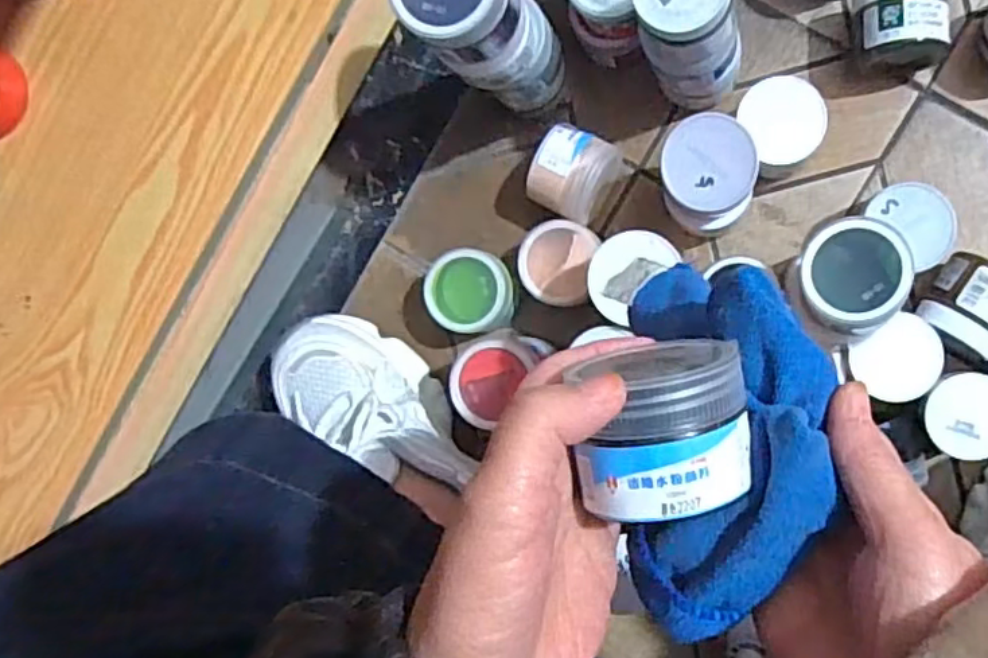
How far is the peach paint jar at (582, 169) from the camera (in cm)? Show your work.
Edges: (533, 154), (614, 195)
Real span ≈ 6.6 cm
Span in pixels = √((614 − 533)² + (195 − 154)²) = 91 px
Focal length ≈ 800 px
Depth = focal length × real span ÷ span in pixels = 800 × 6.6 ÷ 91 = 58.0 cm
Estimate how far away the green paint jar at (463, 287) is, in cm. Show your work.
Edges: (421, 292), (515, 292)
Real span ≈ 6.9 cm
Span in pixels = 515 − 421 = 94 px
Depth = focal length × real span ÷ span in pixels = 800 × 6.9 ÷ 94 = 58.7 cm
